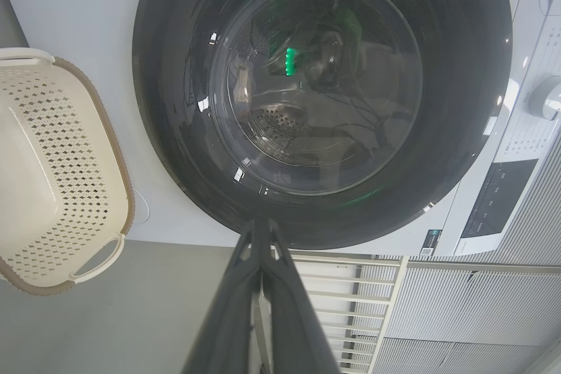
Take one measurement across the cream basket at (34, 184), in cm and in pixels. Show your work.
Actual size: about 29.0 cm
Opposite edges: (34, 49), (34, 293)
Size in pixels = 293 - 49 = 244 px
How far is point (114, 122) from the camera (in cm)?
41.3
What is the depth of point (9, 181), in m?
0.371
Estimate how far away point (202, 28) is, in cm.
30.7
